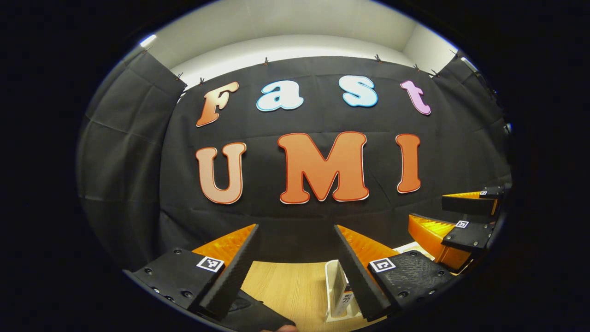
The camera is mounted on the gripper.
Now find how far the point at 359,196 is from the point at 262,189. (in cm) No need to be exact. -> 40 cm
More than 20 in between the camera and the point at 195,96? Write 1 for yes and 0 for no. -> 1
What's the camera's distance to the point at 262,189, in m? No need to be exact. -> 0.58 m
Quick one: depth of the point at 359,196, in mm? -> 546 mm
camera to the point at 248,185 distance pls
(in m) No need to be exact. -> 0.59 m
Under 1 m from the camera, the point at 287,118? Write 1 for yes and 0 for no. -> 1
